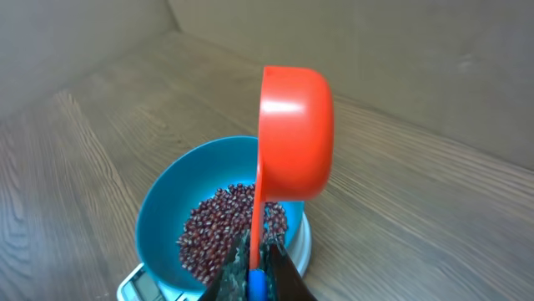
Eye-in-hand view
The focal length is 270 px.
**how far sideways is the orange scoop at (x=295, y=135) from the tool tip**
right by 0.4 in

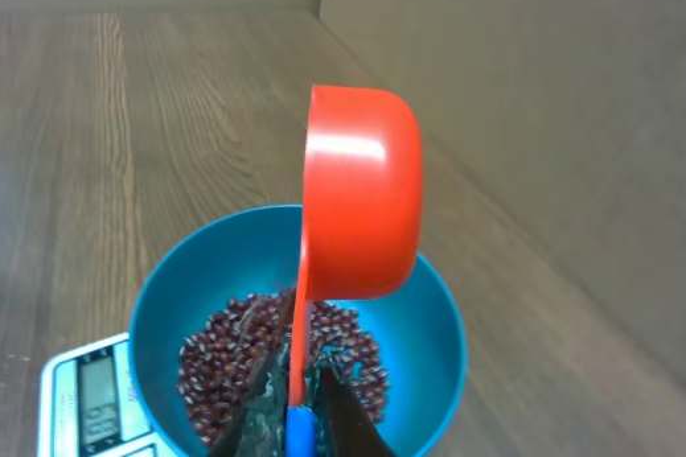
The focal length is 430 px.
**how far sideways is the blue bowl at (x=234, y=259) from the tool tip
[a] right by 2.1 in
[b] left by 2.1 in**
b

